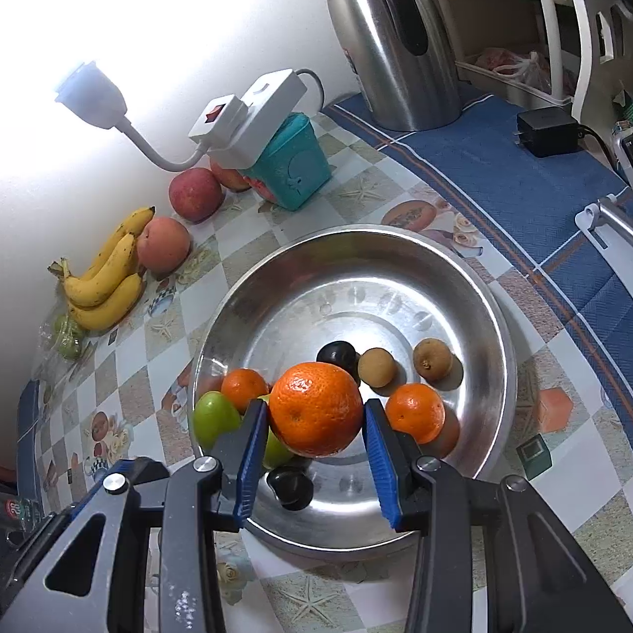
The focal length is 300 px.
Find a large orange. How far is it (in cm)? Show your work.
Pixel: (316, 409)
Opposite edges: (309, 361), (323, 456)
Apparent span = √((323 − 309)² + (456 − 361)²) = 96 px
Actual span ≈ 3.8 cm
Depth = focal length × actual span ÷ apparent span = 300 × 3.8 ÷ 96 = 11.9 cm
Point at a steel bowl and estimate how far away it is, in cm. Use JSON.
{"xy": [502, 336], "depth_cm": 15.0}
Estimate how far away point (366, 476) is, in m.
0.184
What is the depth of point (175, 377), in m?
0.289
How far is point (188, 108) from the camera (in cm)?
33.0
